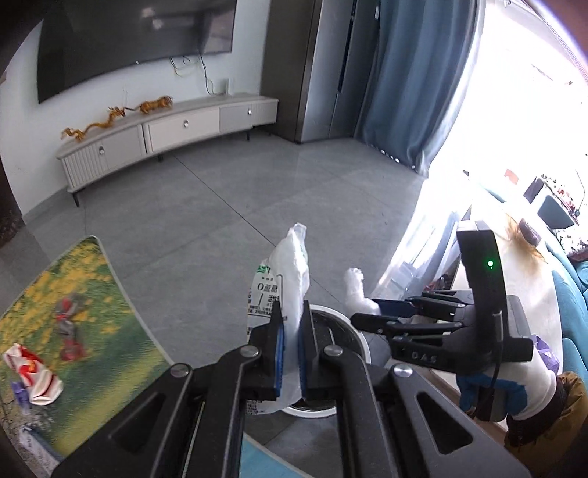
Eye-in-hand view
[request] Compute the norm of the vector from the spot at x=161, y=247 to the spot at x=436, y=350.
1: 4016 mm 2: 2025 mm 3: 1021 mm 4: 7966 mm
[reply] 3: 1021 mm
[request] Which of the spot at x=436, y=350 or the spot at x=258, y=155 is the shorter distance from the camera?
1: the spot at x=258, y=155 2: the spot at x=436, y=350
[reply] 2: the spot at x=436, y=350
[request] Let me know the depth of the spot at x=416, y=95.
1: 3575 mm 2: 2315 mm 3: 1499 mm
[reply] 3: 1499 mm
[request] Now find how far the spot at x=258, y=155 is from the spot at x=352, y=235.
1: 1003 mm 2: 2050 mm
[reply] 1: 1003 mm
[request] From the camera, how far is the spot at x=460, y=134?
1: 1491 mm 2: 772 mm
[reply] 1: 1491 mm
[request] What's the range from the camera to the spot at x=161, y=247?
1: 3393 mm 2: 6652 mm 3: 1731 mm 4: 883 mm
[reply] 4: 883 mm
